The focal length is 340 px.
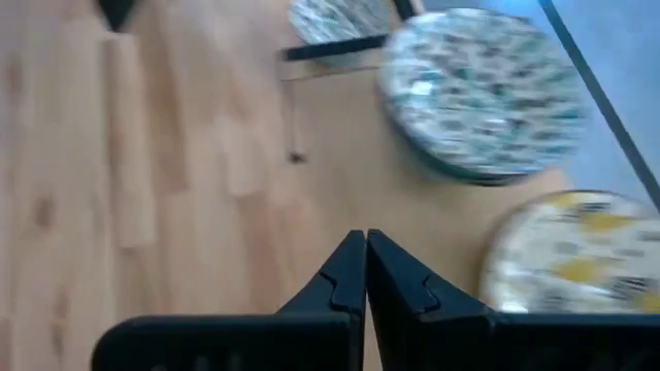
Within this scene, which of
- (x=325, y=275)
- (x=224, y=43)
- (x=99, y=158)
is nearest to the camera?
(x=325, y=275)

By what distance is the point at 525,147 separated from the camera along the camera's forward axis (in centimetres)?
21.1

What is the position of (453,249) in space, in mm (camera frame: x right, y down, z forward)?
(81, 44, 230)

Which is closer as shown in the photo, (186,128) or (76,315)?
(76,315)

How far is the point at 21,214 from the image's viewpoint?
0.345m

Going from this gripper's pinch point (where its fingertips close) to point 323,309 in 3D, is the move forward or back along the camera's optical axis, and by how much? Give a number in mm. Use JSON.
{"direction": "back", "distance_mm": 51}

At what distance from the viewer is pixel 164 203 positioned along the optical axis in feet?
1.196

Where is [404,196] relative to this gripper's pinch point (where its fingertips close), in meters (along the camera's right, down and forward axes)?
(0.038, -0.011, 0.131)

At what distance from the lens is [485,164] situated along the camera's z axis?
0.662ft

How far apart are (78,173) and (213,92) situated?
17.5 cm

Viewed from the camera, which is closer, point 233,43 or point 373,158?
point 373,158

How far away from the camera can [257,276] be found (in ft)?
1.149

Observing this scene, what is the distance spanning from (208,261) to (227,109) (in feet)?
0.601

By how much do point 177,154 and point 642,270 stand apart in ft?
1.371

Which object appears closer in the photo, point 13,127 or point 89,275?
point 89,275

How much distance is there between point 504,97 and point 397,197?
9.9cm

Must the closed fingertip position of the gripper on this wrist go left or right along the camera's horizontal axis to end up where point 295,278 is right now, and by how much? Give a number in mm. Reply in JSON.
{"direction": "left", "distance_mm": 54}

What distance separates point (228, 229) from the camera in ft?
1.191

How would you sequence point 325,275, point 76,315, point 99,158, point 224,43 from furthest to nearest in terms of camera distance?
1. point 224,43
2. point 99,158
3. point 76,315
4. point 325,275

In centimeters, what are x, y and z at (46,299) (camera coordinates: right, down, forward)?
(-28.3, 11.1, 32.2)

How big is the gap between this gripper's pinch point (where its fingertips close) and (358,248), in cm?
2.2

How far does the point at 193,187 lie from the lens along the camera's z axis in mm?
374

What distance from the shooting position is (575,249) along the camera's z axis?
20.1 centimetres

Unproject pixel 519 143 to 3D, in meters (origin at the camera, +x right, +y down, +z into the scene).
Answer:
(0.117, -0.027, 0.213)

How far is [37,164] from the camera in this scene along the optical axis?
0.364 meters

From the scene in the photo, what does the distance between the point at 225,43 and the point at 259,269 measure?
0.298 metres

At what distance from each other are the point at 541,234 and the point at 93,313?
394 millimetres
